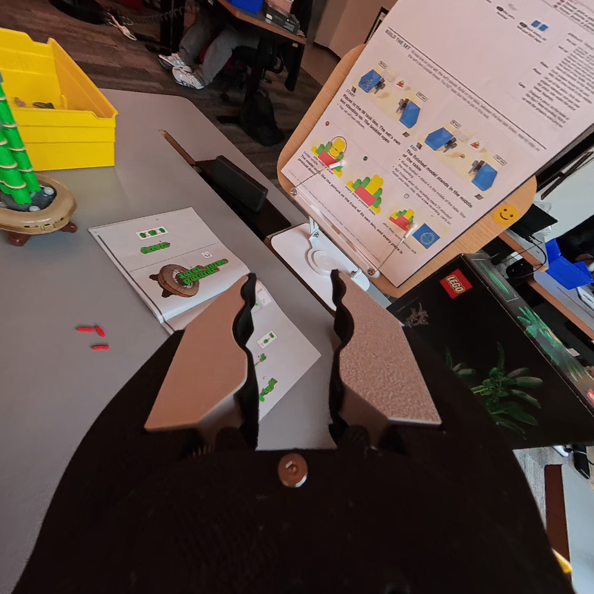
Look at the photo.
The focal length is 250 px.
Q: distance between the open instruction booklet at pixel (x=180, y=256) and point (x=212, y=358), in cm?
39.9 centimetres

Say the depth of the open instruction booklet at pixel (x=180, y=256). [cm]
42.9 centimetres

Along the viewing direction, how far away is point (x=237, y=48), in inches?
83.1 inches

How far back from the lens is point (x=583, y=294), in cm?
142.2 centimetres

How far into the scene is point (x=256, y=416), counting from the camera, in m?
0.321 metres

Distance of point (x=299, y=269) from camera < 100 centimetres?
Yes

